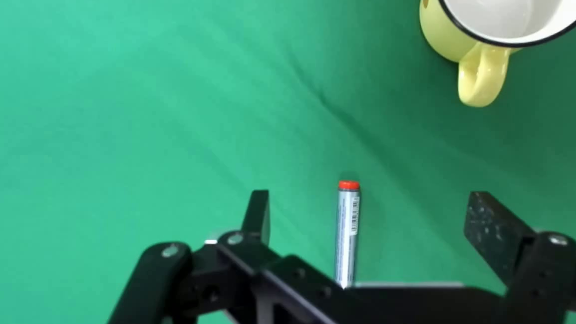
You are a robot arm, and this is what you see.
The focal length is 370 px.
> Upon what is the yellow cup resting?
The yellow cup is resting on a green cloth.
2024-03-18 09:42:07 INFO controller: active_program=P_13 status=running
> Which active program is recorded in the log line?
P_13
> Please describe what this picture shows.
The picture shows a black gripper above a green surface on which there are a slender silver object with a red-orange end and a yellow cup with a dark rim.
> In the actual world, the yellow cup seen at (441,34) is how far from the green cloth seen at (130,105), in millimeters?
275
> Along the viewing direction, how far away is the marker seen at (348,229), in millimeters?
309
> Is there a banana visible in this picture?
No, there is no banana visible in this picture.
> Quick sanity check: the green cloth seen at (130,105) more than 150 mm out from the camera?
yes
